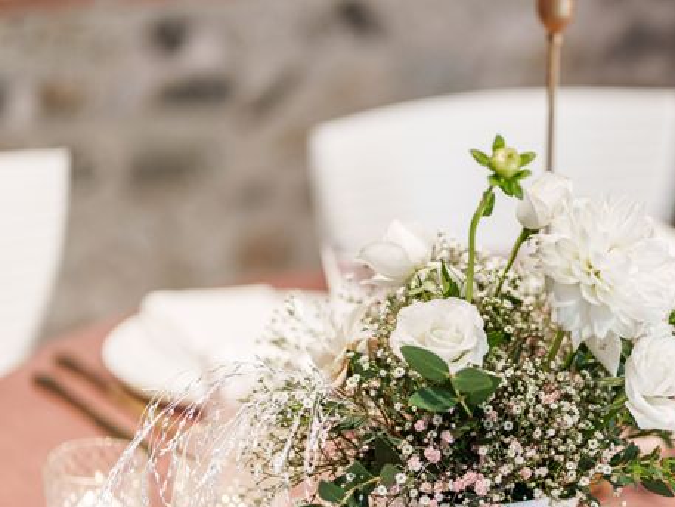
| depth reading for the white dinner plate at x=167, y=356 (metres) | 1.8 |
